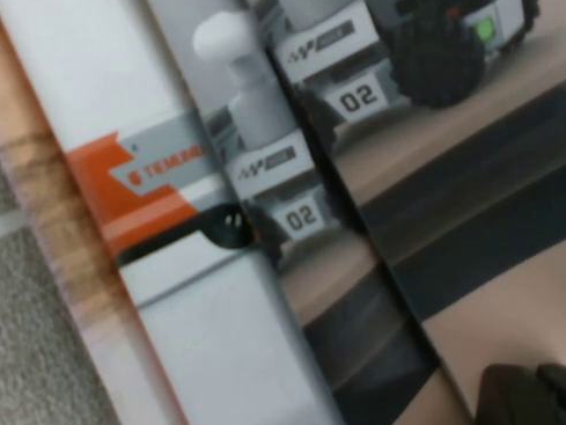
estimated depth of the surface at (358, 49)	4 inches.
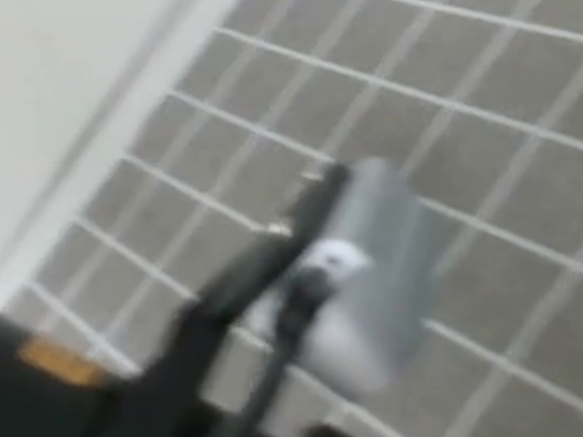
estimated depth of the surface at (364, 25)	21 inches.
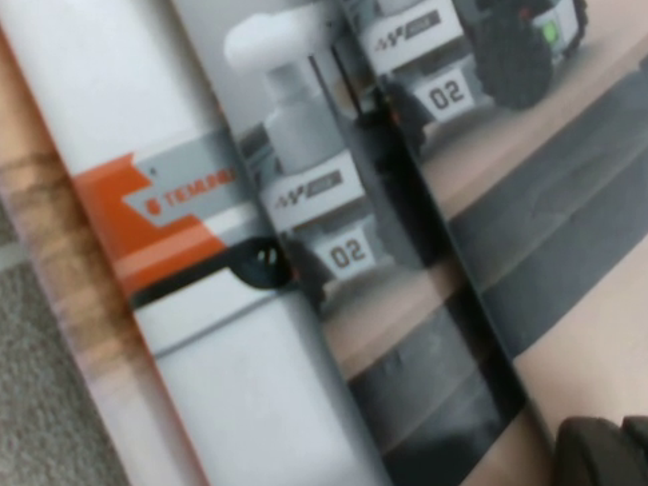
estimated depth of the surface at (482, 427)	5 inches.
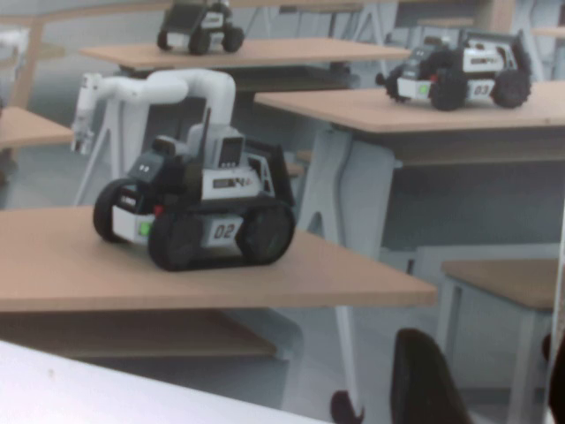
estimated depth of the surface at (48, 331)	7 inches.
